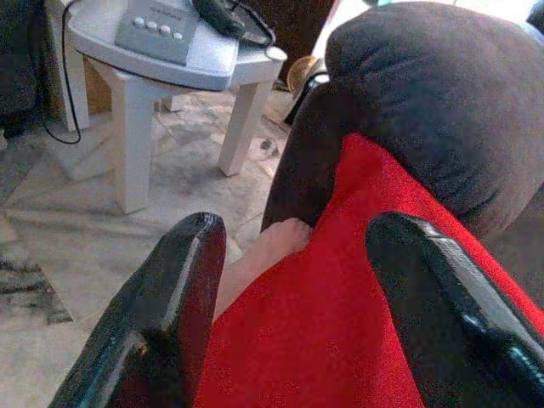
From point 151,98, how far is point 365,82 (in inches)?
14.50

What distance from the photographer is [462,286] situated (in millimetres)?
63

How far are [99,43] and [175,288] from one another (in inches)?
20.78

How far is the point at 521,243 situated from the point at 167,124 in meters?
0.88

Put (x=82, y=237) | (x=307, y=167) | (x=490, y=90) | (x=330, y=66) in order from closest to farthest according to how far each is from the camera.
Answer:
(x=490, y=90)
(x=330, y=66)
(x=307, y=167)
(x=82, y=237)

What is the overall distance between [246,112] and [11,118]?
528mm

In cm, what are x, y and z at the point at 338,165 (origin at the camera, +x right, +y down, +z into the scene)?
(7.1, -4.2, 38.6)

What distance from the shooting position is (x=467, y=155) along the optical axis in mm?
310

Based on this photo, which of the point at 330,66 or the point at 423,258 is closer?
the point at 423,258

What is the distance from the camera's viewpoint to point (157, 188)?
0.83 m

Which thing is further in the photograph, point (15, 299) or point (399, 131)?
point (15, 299)

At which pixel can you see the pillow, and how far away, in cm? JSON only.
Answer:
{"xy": [450, 102], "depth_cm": 31.0}

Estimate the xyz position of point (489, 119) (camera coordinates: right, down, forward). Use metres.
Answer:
(0.197, -0.076, 0.312)

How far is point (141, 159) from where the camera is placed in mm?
659

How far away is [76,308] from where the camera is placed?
60.9 cm

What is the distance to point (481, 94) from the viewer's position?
1.030 feet

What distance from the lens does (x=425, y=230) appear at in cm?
8.2

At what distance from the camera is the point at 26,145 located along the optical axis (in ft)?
2.62
